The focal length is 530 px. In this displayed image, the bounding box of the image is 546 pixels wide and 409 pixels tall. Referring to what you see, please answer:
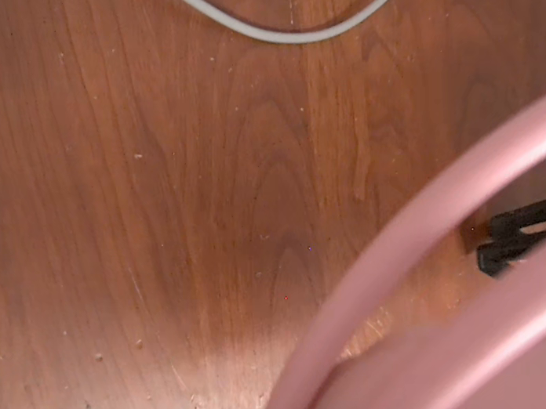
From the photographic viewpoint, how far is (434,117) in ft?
0.932

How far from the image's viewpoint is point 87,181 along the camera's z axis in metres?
0.202

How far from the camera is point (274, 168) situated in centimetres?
24.0

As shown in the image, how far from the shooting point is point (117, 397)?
0.213 m

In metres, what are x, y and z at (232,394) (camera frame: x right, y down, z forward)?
(-0.019, 0.082, 0.238)

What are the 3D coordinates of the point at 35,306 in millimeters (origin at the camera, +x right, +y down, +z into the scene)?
(-89, 37, 196)

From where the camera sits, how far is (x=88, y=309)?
20.5cm

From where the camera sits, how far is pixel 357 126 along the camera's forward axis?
261 millimetres

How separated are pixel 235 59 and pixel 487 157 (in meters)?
0.182

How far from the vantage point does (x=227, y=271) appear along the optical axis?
233 millimetres

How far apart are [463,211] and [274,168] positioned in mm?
183

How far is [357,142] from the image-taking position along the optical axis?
0.858 ft

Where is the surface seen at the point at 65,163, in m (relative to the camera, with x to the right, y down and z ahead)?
(-0.078, -0.014, 0.198)

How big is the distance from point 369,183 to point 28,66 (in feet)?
0.525

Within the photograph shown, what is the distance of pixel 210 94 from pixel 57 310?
101mm

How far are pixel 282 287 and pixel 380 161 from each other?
7.8 centimetres

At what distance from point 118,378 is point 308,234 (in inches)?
4.07

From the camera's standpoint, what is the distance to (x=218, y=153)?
22.7cm
